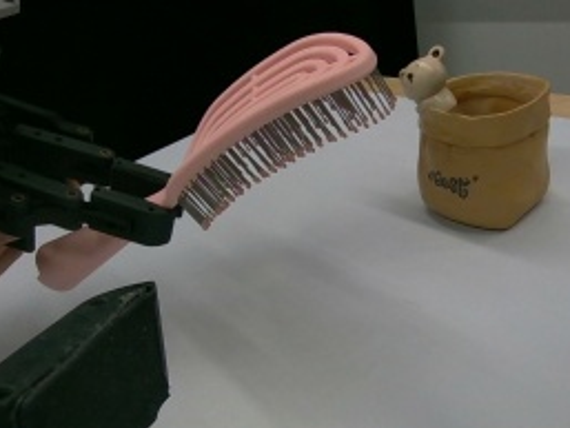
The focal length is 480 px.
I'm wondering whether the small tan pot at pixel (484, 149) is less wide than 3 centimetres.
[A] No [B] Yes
[A]
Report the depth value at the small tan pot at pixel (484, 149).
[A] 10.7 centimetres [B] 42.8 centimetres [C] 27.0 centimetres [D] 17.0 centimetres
[C]
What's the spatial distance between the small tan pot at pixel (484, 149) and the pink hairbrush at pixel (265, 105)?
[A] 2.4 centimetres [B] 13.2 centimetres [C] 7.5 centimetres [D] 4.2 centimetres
[B]
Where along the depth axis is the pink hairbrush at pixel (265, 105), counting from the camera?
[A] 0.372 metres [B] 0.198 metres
[B]
